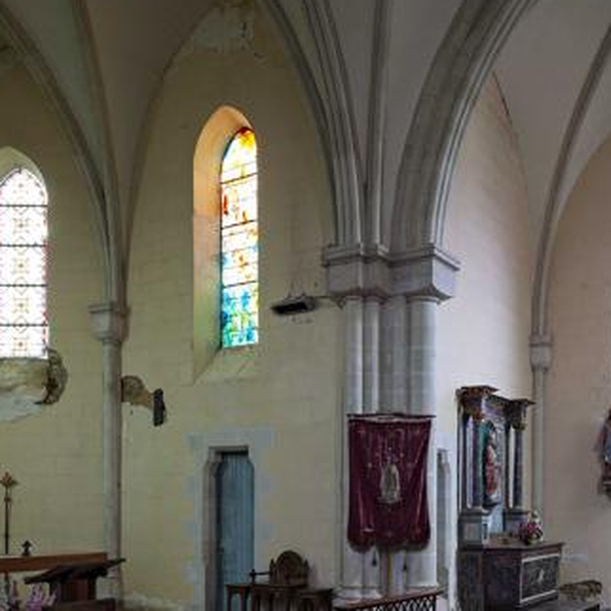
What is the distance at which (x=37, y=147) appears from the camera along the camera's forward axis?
50.6ft

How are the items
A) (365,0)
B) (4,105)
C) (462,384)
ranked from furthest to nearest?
(4,105)
(462,384)
(365,0)

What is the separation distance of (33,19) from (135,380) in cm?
543

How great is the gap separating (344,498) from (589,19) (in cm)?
804

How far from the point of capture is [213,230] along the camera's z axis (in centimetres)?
1396

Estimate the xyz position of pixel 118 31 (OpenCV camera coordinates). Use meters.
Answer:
(-2.70, -3.99, 13.87)

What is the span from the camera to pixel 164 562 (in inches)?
532

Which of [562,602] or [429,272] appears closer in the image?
[429,272]

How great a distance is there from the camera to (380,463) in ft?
35.4

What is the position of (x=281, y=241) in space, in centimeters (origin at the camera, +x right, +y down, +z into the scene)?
(-31, -86, 1261)

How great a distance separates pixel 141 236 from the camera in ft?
47.8

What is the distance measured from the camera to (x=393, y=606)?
902 cm

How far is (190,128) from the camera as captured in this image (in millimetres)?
14034

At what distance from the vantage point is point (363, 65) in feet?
36.6

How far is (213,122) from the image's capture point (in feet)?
45.3

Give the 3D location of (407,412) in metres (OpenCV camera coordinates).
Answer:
(1.24, 1.31, 11.07)

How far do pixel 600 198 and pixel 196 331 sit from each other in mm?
7050

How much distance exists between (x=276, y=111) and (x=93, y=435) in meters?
5.72

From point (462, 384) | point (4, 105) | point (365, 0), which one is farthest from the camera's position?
point (4, 105)

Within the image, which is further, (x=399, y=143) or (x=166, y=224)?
(x=166, y=224)

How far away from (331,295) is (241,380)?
2.12m

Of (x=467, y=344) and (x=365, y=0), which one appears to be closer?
(x=365, y=0)

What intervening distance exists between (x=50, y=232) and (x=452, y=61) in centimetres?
748
